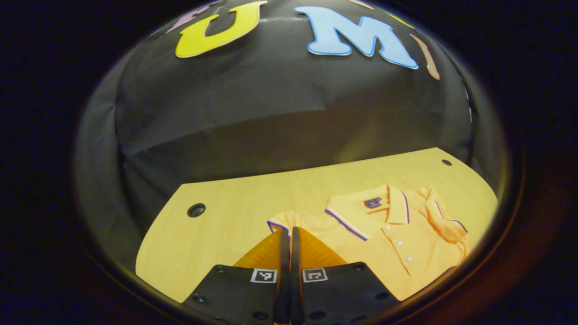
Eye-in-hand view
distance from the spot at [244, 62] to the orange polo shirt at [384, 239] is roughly 52.9 cm
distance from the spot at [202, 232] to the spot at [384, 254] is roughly 32.5 cm
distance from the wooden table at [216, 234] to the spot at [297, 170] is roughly 28.1 cm
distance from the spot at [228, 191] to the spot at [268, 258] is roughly 30.7 cm
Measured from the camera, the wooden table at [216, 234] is 22.1 cm away.
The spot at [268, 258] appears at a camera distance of 8.2 cm.
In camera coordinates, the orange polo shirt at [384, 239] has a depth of 16.8 cm.
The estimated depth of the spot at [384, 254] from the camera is 14.2 cm.
